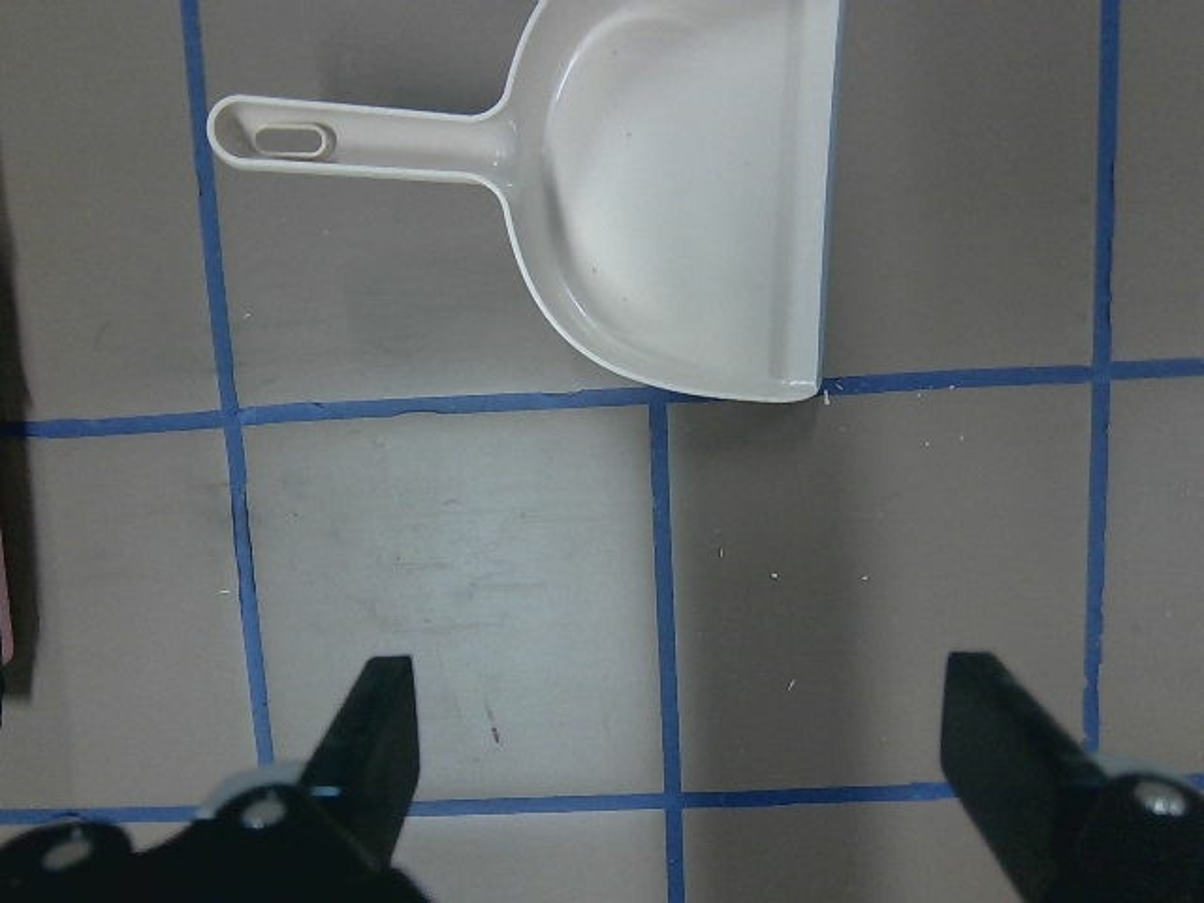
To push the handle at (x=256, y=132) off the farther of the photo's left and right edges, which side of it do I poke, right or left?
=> left
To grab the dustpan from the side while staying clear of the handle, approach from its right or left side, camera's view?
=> right
